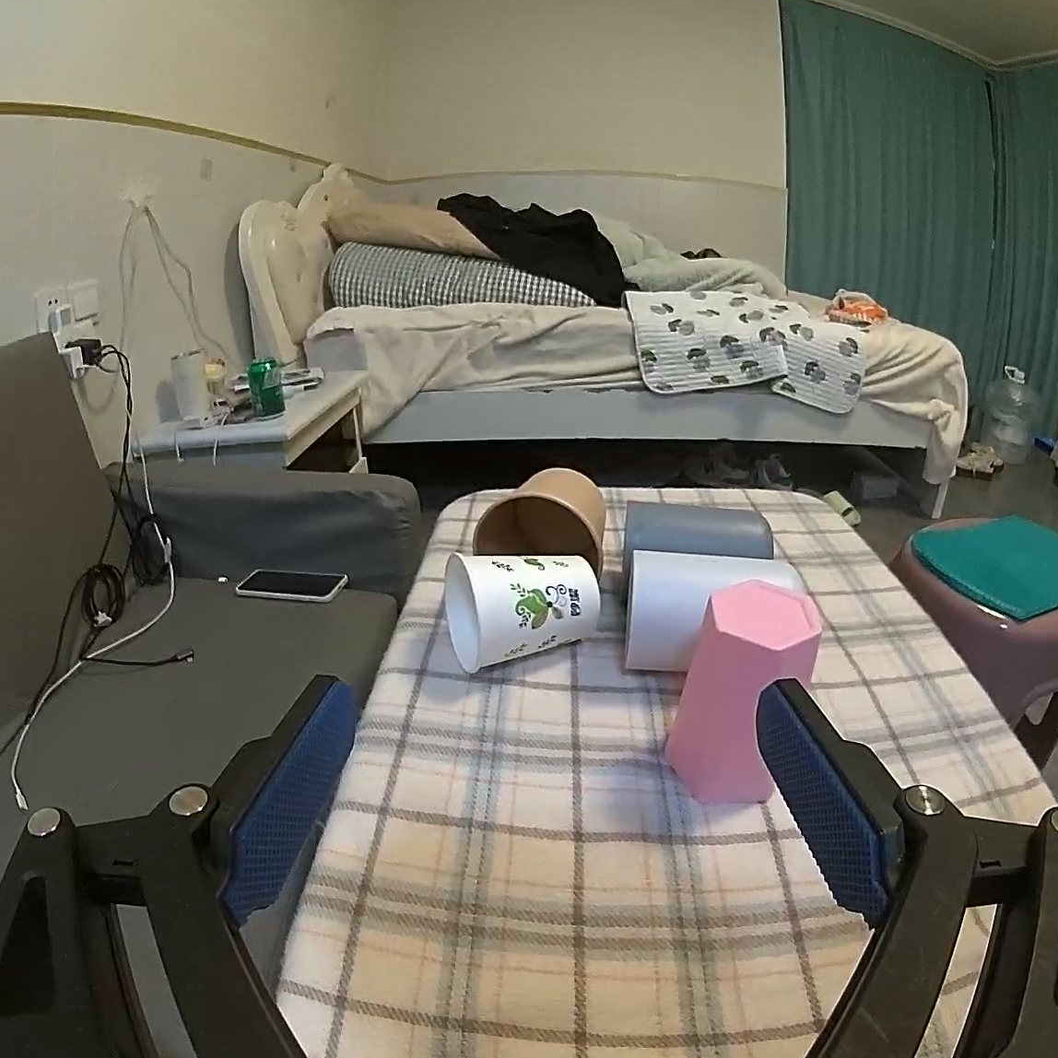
If the gripper drifted off the larger white cup at column 511, row 608 and ended up over the phone at column 264, row 583, which way did it drift, right or left?
left

After rotating the picture half a turn, is the phone at column 264, row 583 on the right or left of the larger white cup at column 511, row 608?
right

